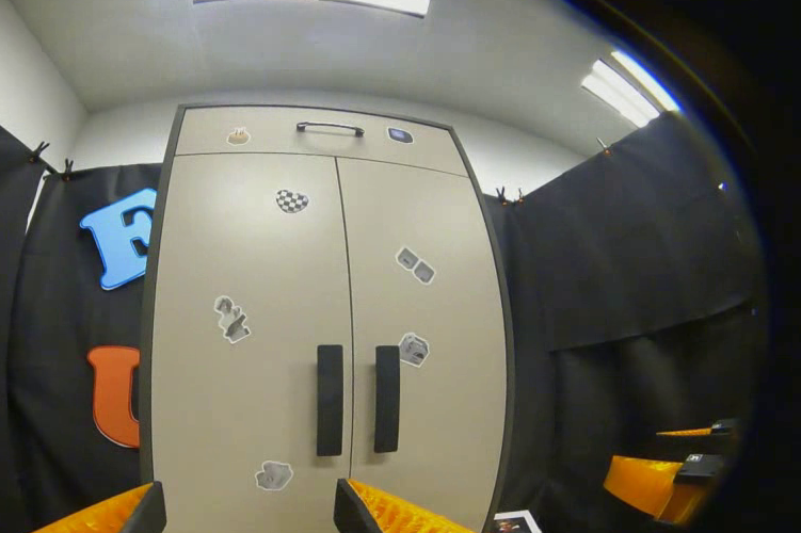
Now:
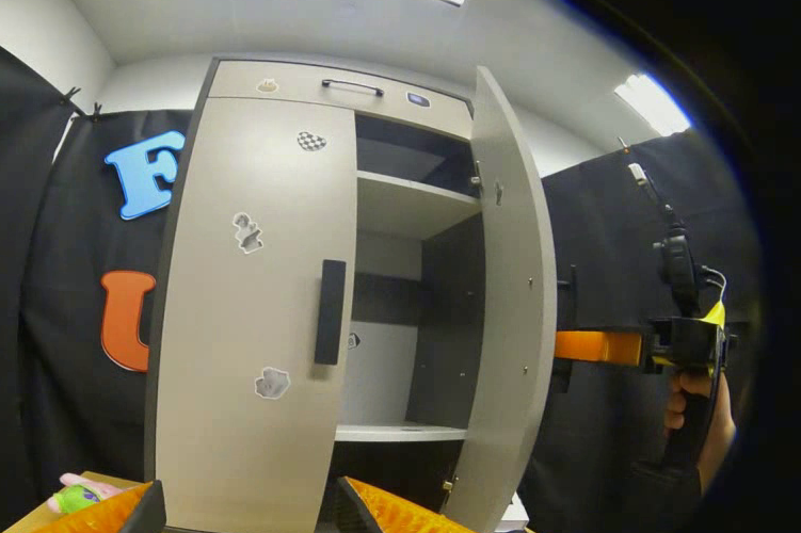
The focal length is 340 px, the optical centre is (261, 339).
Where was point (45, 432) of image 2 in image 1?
[46, 505]
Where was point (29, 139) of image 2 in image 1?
[0, 202]
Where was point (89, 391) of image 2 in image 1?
[87, 467]
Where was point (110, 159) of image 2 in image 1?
[85, 222]
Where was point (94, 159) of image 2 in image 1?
[69, 223]
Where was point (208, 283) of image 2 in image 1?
[194, 375]
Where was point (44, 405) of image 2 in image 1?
[43, 481]
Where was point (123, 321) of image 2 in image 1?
[113, 398]
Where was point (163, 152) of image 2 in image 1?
[139, 213]
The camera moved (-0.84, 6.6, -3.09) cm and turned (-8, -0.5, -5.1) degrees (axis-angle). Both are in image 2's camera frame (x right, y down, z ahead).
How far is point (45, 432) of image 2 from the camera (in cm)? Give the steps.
In image 1: (46, 505)
Lens distortion: too large to triangulate
Depth by eye ≈ 76.8 cm
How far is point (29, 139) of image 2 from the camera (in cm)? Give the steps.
In image 1: (0, 202)
Lens distortion: too large to triangulate
Depth by eye ≈ 59.0 cm
